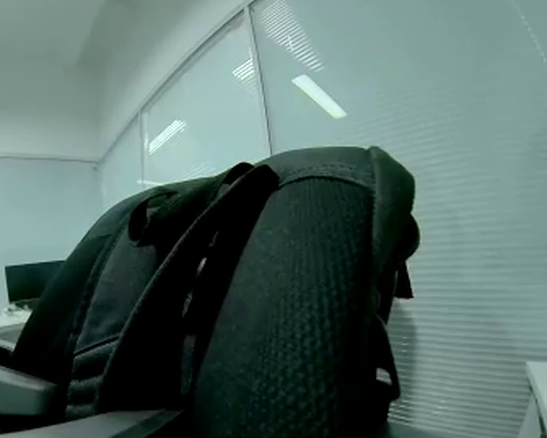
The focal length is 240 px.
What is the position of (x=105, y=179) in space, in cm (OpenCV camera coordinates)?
(-190.7, -52.8, 245.7)

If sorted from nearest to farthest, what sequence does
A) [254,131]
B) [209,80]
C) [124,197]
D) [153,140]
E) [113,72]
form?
[254,131] < [209,80] < [153,140] < [124,197] < [113,72]

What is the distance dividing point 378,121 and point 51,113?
11.110 feet

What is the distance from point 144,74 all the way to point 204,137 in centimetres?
126.5

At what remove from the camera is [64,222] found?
2.18m

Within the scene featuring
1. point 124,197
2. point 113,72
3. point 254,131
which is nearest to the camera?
point 254,131

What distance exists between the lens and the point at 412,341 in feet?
2.34

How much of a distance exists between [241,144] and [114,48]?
9.302 feet

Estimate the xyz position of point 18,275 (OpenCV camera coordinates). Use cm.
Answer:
(-251.2, 45.9, 160.7)

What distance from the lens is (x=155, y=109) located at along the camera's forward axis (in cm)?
179.6

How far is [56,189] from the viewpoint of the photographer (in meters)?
2.16

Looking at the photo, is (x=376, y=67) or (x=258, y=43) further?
(x=258, y=43)

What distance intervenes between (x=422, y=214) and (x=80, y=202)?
10.301 ft

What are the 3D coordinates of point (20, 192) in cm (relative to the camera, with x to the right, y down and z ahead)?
(-266.7, -42.9, 184.1)

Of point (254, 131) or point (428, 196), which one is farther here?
point (254, 131)

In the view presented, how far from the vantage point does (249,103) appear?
120.7cm

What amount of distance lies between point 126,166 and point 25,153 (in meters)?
1.36

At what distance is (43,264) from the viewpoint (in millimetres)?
1823

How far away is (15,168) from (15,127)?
1.647ft

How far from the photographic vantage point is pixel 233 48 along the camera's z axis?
1.30 meters

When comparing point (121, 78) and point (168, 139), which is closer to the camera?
point (168, 139)

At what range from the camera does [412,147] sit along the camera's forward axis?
0.79m

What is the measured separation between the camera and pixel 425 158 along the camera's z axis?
2.501 feet
